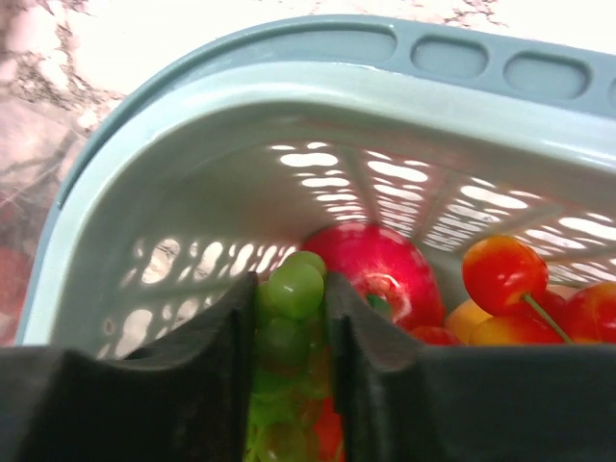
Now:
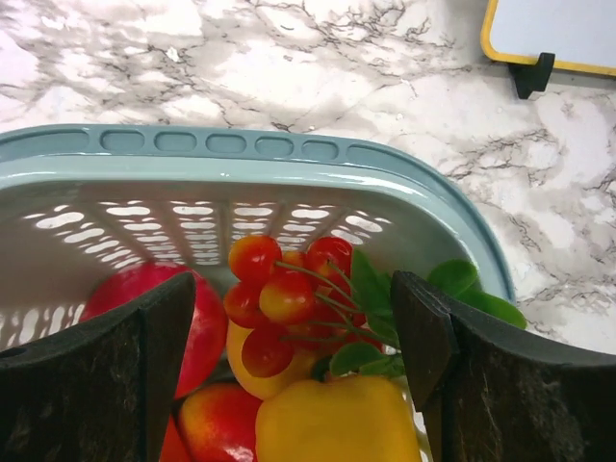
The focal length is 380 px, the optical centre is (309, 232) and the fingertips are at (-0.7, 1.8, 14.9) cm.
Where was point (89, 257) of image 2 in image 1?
[317, 204]
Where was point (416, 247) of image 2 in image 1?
out of view
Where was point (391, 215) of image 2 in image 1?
out of view
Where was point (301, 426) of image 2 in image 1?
out of view
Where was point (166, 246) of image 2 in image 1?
[405, 218]
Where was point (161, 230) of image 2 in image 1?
[416, 203]
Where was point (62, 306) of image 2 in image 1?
[275, 246]
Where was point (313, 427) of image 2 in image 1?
out of view
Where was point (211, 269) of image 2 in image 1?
[438, 255]
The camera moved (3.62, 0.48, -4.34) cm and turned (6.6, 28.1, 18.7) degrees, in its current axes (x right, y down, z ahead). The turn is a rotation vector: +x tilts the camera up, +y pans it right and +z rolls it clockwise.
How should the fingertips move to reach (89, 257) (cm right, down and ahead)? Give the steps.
Match in image 1: (317, 204)
Lens distortion: small, but the parallax is too slight for a reliable depth
Depth ≈ 17.2 cm
Right of the camera = (x − centre x) × depth ÷ focal length = (89 − 309) × 17.2 ÷ 380 = -10.0 cm
Down from the camera = (y − centre y) × depth ÷ focal length = (257 − 232) × 17.2 ÷ 380 = 1.1 cm
Offset = (right, down, depth) − fingertips = (-10.0, 1.1, 17.2) − (-0.7, 1.8, 14.9) = (-9.3, -0.7, 2.3) cm
Would closing now pinch that exact spot? no
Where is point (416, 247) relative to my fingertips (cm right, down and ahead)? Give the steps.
Match in image 1: out of view, so can't triangulate
Depth ≈ 14.7 cm
Right of the camera = (x − centre x) × depth ÷ focal length = (416 − 309) × 14.7 ÷ 380 = 4.1 cm
Down from the camera = (y − centre y) × depth ÷ focal length = (247 − 232) × 14.7 ÷ 380 = 0.6 cm
Offset = (right, down, depth) − fingertips = (4.1, 0.6, 14.7) − (-0.7, 1.8, 14.9) = (4.8, -1.2, -0.2) cm
Would closing now pinch that exact spot? maybe
